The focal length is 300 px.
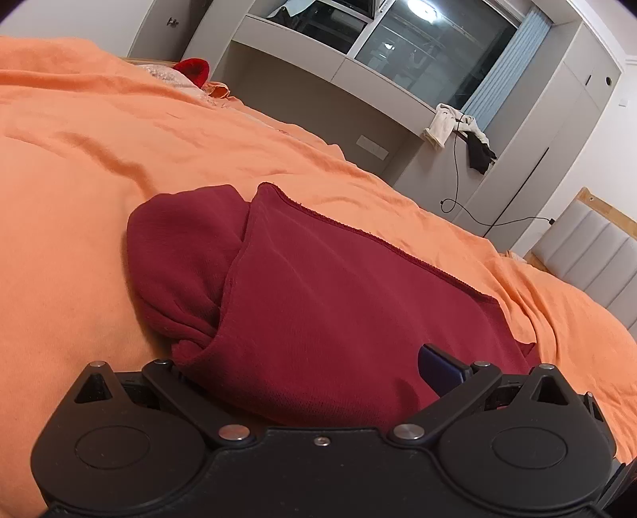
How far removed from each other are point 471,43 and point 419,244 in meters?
2.696

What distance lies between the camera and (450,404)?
0.071 metres

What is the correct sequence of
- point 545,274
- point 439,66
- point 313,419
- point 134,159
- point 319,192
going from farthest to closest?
1. point 439,66
2. point 545,274
3. point 319,192
4. point 134,159
5. point 313,419

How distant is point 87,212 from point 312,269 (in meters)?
0.159

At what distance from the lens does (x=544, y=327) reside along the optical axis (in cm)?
48.3

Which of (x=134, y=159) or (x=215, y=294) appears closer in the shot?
(x=215, y=294)

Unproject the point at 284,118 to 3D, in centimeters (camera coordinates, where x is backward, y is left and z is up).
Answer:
(-212.6, 32.4, 121.4)

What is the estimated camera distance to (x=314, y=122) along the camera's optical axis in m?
2.140

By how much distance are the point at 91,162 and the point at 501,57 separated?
105.75 inches

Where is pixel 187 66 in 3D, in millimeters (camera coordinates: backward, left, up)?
(-924, 576, 856)

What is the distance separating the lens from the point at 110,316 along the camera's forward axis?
10.8cm

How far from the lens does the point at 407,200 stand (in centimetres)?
67.1

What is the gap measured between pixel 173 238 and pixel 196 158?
0.723 feet

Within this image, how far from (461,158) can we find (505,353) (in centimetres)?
172.9

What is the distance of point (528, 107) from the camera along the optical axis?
146.6cm

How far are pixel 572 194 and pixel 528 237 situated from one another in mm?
497

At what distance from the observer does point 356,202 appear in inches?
18.42

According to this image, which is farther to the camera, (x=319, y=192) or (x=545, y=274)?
(x=545, y=274)

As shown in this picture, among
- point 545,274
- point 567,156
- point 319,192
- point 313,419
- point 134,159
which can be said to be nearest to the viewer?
point 313,419

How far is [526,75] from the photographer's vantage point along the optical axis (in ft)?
5.114

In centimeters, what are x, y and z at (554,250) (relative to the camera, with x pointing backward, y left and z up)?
(-125.9, -124.0, 12.0)

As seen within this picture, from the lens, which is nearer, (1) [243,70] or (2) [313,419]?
(2) [313,419]

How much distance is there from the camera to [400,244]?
440 millimetres
